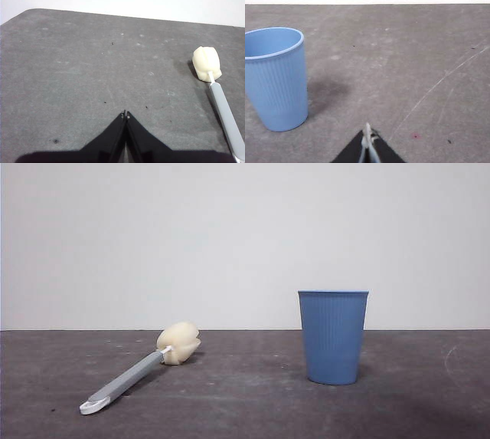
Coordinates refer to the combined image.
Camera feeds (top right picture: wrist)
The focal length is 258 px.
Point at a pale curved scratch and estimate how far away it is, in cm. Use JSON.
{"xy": [429, 91], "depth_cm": 36.7}
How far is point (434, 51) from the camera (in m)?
0.467
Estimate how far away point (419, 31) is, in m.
0.548
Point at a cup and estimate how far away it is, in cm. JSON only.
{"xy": [270, 77], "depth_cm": 26.2}
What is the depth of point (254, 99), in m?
0.280
